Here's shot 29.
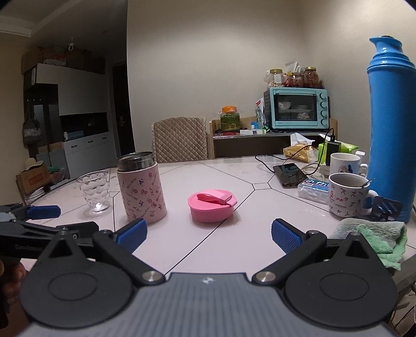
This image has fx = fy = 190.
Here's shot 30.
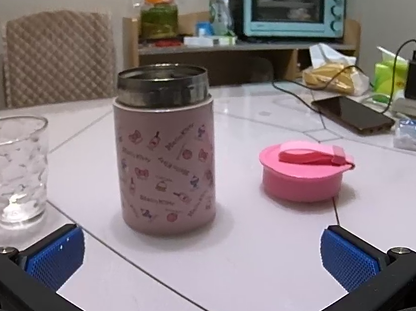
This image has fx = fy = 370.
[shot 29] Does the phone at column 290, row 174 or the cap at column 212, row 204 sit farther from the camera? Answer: The phone
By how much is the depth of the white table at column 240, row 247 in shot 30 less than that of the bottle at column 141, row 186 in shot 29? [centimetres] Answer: 4.4 cm
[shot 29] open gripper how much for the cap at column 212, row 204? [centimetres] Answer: 8.2 cm
